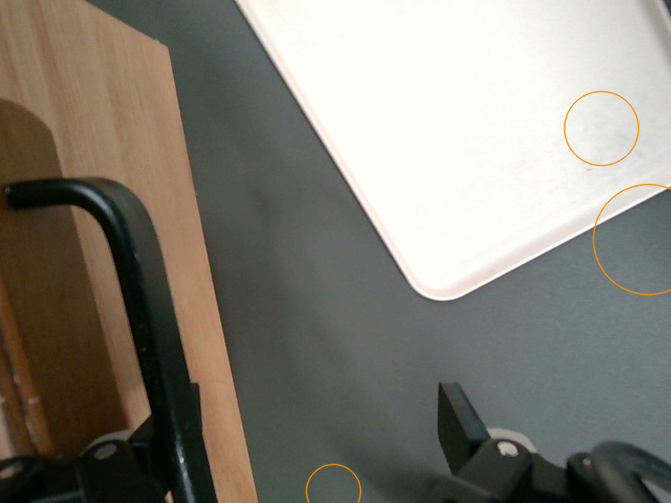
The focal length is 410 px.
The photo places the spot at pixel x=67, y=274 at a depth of 5.0 in.
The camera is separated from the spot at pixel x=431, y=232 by 14.4 in.
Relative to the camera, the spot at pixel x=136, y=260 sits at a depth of 4.0 in.
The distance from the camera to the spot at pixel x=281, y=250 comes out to 15.3 in.
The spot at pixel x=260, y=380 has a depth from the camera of 16.7 in.
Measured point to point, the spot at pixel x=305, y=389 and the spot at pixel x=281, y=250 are 5.9 in apart.
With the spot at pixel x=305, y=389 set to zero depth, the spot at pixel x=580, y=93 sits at -3.7 in.
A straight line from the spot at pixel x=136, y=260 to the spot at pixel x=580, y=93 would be 14.2 in long.
